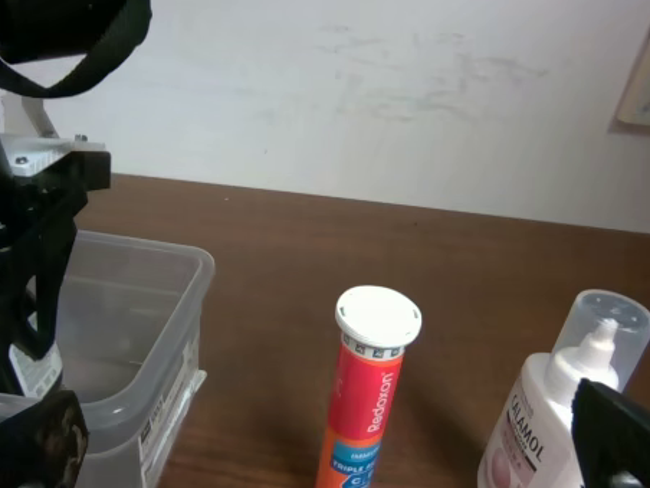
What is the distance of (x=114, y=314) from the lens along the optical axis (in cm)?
30.7

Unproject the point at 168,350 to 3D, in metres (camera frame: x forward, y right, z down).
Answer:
(0.216, -0.073, 0.050)

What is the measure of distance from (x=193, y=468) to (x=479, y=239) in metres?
0.422

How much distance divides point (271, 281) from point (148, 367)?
0.241 m

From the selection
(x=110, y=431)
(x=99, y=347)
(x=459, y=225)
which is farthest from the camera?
(x=459, y=225)

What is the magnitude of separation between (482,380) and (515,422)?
0.419 ft

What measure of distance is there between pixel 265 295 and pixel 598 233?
467mm

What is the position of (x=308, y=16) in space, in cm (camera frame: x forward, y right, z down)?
(52.9, -1.9, -25.8)

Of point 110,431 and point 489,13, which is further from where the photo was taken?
point 489,13

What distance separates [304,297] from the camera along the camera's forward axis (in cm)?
42.5

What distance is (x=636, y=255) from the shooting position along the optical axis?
1.909 feet

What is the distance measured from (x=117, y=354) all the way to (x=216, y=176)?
345 mm

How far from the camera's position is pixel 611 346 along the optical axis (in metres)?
0.195

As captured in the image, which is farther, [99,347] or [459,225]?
[459,225]

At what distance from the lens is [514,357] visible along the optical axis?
1.265 feet

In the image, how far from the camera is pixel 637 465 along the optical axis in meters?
0.071

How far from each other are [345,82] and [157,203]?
0.270 meters

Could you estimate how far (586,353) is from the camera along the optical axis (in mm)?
200

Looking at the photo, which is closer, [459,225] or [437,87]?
[437,87]

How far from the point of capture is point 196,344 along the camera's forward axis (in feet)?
0.934

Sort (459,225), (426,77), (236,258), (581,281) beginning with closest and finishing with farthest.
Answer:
1. (236,258)
2. (581,281)
3. (426,77)
4. (459,225)

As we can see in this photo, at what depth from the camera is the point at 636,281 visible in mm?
524

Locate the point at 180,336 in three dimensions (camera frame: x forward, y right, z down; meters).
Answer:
(0.227, -0.071, 0.045)
